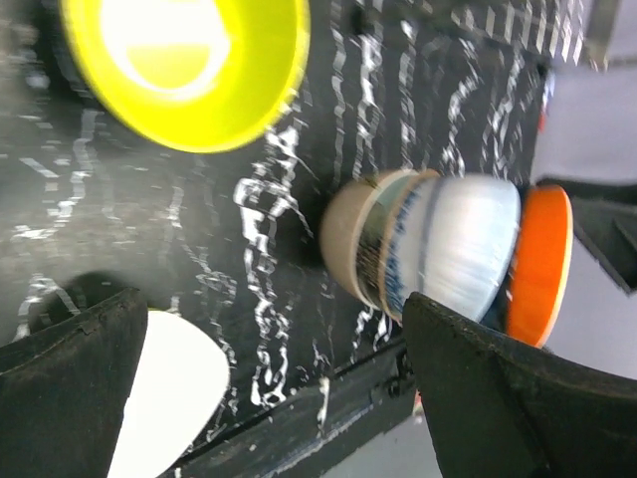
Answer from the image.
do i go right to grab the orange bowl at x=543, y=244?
yes
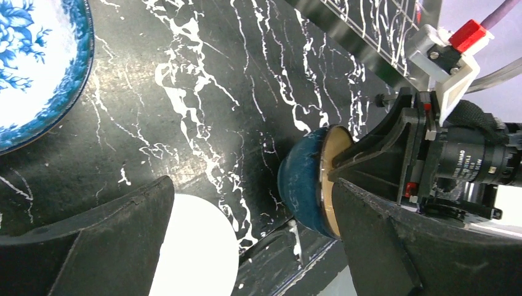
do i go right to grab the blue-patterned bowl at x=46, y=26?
no
